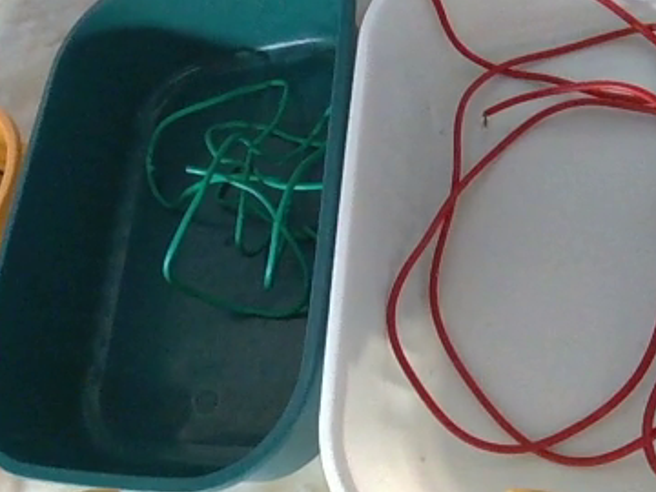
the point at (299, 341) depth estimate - 31.6 centimeters
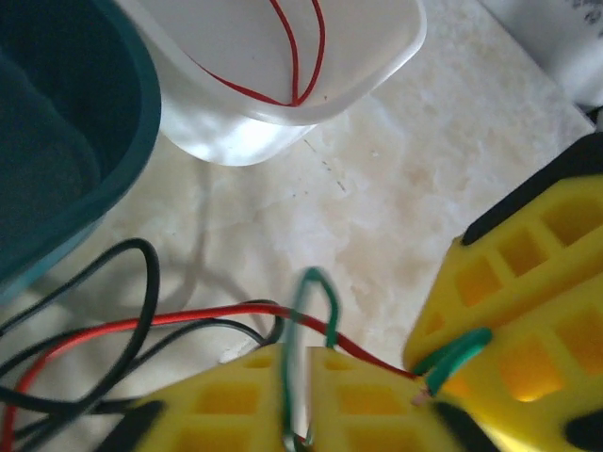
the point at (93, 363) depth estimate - 13.6 centimeters
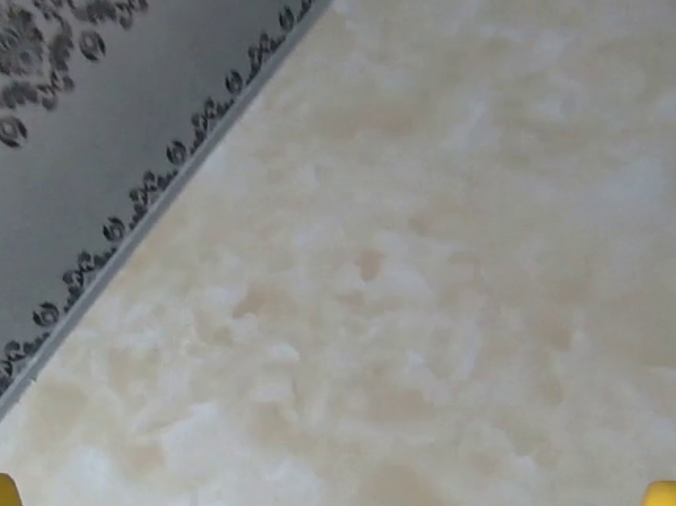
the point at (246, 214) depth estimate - 26.0 centimeters
